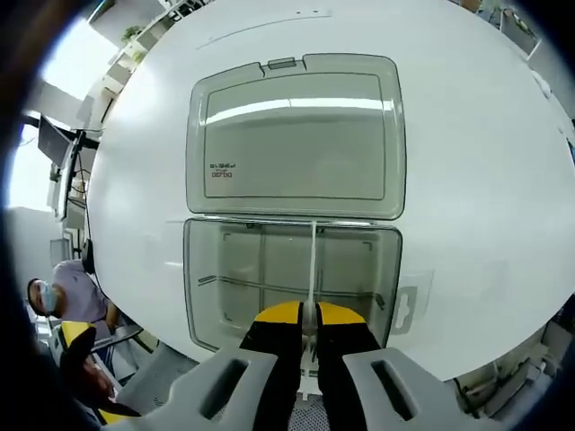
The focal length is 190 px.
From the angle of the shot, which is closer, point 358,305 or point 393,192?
point 393,192

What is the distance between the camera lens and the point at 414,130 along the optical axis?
155 millimetres

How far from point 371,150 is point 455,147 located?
0.422ft

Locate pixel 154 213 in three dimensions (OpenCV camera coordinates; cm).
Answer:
(-20.6, -0.7, 20.3)

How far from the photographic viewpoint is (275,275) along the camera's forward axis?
6.48 inches

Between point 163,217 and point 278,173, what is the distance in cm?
17.9

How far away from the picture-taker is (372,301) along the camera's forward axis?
148 millimetres

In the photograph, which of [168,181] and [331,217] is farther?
[168,181]

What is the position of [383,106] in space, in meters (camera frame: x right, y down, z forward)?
(0.055, -0.076, 0.104)

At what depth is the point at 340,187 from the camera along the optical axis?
0.12m

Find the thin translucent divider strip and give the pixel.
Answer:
[313,265]

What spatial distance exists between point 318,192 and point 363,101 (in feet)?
0.24

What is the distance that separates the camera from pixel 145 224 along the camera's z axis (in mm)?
206

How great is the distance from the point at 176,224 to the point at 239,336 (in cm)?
14.9

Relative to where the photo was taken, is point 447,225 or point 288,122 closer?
point 288,122

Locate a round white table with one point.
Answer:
(476, 162)

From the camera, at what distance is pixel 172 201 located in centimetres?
19.7

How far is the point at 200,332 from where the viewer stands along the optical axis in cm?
13.1

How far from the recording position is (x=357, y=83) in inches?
4.04
